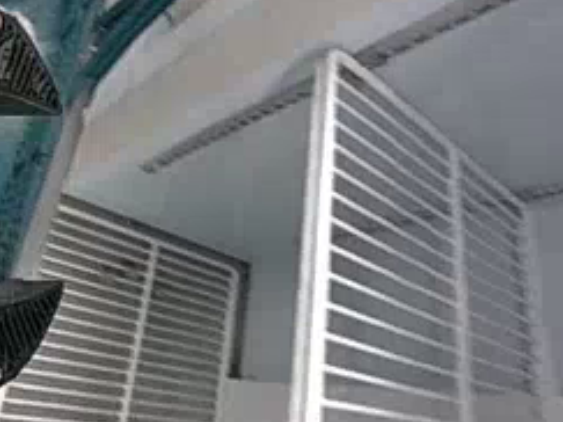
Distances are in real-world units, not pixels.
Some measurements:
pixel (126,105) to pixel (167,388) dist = 45.5 centimetres
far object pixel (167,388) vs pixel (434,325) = pixel (167,388)
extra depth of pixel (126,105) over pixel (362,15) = 13.2 centimetres
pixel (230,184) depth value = 57.3 centimetres
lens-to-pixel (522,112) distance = 41.1 centimetres
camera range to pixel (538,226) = 55.7 centimetres
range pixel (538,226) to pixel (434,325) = 15.2 centimetres
